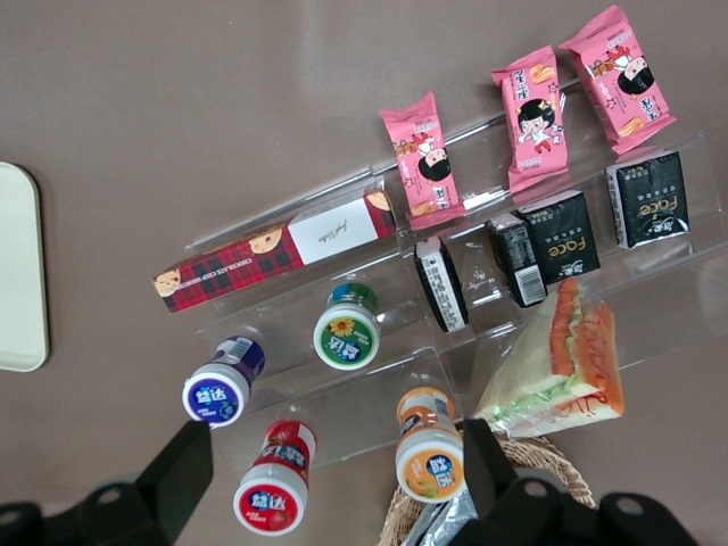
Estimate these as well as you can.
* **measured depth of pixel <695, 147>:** 18.3 inches
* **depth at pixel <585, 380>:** 10.5 inches
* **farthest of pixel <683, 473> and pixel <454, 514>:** pixel <683, 473>
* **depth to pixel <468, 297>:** 18.8 inches
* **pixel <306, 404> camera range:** 17.0 inches
